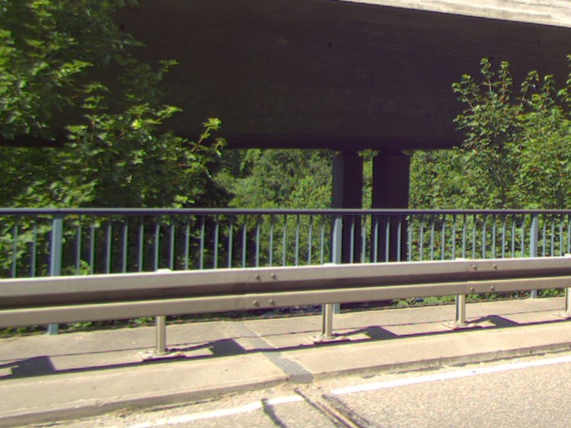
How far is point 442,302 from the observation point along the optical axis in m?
7.21

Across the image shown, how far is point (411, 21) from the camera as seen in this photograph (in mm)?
17384

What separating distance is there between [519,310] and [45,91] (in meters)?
5.11

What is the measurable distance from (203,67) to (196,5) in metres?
1.97

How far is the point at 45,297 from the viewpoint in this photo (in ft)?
16.5

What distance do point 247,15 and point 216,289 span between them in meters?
12.8

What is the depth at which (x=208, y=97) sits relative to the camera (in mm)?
18618

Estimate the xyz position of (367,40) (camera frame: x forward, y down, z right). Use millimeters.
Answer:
(18930, -4468, 2187)

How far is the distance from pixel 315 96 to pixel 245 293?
14.3 m

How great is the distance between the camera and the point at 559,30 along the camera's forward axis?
58.9 feet

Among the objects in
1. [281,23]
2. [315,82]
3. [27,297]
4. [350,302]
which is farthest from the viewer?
[315,82]

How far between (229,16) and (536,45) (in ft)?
29.2

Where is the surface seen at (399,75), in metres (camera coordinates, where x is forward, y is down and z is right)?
(19.65, -3.73, 3.18)

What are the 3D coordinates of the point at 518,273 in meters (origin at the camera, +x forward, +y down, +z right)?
(6.31, 0.53, 2.13)

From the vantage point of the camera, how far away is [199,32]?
17.7 metres

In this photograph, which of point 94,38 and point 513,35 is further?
point 513,35

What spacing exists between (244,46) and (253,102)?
1462 millimetres

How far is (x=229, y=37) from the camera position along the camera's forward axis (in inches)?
709

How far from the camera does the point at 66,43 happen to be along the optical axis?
29.2 ft

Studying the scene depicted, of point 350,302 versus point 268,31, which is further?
point 268,31

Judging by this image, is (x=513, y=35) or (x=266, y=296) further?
(x=513, y=35)

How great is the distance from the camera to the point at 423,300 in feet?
23.6

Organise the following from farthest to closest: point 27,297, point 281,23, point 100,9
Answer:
point 281,23, point 100,9, point 27,297
